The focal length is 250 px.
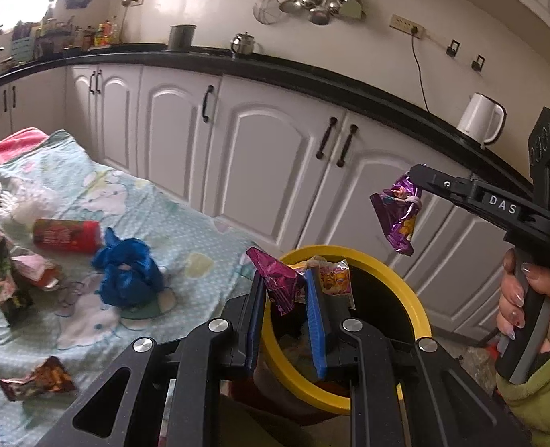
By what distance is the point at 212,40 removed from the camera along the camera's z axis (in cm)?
108.0

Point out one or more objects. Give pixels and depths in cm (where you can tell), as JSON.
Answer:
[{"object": "brown wrapper", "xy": [35, 378]}, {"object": "crumpled magenta wrapper", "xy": [279, 284], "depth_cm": 11.6}, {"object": "purple wrapper", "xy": [396, 216], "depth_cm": 19.7}, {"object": "yellow-rimmed bin", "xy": [415, 307], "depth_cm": 33.9}, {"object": "red can", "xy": [66, 235]}, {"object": "orange snack packet", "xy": [335, 279], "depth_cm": 14.6}]

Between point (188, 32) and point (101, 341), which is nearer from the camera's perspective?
point (101, 341)

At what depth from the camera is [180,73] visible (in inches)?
27.13

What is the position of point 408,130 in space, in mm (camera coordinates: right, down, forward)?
(335, -234, 524)

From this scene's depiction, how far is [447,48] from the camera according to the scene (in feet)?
2.272

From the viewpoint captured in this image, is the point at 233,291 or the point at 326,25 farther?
the point at 326,25

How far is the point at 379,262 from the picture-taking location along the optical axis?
0.404 metres

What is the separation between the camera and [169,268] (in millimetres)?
238

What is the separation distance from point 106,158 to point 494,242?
68.73 inches

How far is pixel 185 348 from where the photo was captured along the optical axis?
0.213 feet

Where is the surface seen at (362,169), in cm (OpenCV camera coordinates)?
(24.2, -14.9, 64.5)

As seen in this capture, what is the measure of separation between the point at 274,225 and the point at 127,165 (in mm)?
791

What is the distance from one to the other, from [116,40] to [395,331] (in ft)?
7.191

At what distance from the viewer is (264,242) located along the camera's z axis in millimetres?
921

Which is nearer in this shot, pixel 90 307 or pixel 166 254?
pixel 90 307

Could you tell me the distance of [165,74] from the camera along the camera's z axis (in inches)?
27.86

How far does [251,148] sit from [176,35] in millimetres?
828
